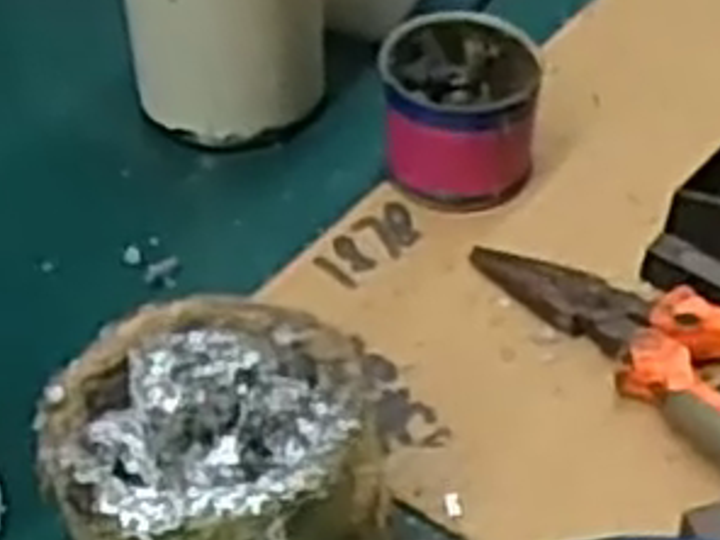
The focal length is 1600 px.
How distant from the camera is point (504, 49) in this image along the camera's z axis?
1.876 feet

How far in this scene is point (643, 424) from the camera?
49.3 centimetres

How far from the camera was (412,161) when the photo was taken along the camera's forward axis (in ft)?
1.836

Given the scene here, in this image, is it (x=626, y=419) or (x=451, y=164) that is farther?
(x=451, y=164)

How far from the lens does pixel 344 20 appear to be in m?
0.612

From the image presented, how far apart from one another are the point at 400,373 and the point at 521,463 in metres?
0.052

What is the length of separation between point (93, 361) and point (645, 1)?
1.007 feet

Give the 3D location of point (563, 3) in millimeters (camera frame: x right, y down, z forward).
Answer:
(83, -109, 654)

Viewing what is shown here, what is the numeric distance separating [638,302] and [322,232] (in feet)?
0.386

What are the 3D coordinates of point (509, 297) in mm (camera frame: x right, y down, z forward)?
(50, 9, 532)

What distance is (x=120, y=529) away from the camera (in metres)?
0.401

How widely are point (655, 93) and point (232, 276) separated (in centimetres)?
18.1

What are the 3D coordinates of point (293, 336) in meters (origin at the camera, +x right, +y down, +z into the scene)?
(-0.018, 0.019, 0.448)

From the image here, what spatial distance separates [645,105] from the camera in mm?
608

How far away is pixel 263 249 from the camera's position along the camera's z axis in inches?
22.27

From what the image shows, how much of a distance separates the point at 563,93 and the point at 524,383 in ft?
0.492

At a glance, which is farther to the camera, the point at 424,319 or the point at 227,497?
the point at 424,319

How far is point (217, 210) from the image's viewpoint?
1.918ft

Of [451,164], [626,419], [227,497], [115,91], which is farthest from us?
[115,91]

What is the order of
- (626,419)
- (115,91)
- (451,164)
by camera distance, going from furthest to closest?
(115,91) > (451,164) > (626,419)

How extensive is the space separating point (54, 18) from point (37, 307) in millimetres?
182

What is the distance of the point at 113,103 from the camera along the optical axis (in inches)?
25.09
